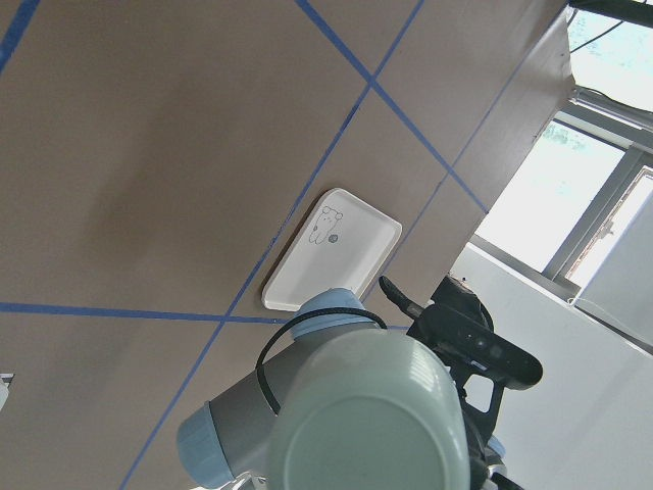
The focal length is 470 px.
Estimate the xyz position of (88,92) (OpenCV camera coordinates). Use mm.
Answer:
(-198, -128, 392)

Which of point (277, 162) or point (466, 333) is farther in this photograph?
point (277, 162)

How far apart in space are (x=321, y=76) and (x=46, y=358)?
1.468 ft

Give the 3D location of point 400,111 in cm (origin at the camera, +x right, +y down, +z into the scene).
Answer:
(11.5, -21.1, 73.8)

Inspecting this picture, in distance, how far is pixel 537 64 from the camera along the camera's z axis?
3.302 feet

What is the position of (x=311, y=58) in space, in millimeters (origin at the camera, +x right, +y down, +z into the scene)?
(-17, -217, 547)

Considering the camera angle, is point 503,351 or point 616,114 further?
point 616,114

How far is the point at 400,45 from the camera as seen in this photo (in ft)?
2.13

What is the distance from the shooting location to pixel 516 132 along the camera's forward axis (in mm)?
1136

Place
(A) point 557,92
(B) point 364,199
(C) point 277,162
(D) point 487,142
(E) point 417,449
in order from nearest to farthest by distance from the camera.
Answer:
(E) point 417,449 < (C) point 277,162 < (B) point 364,199 < (D) point 487,142 < (A) point 557,92

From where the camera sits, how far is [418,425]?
0.728 feet

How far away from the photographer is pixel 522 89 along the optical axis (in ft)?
3.36

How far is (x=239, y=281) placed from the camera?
26.82 inches

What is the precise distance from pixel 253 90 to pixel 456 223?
795 millimetres

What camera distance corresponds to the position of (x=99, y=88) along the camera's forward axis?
0.40 metres

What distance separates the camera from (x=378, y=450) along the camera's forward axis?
221mm

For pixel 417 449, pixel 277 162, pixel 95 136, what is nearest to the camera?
pixel 417 449

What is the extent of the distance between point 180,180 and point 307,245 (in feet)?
0.93

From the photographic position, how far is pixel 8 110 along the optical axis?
358 millimetres

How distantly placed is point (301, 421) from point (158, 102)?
33.5 cm

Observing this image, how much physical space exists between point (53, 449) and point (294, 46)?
57.4cm

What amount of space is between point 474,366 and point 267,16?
382 millimetres
